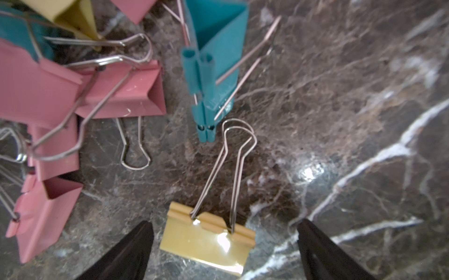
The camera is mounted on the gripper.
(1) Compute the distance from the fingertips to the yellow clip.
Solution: About 1.2cm
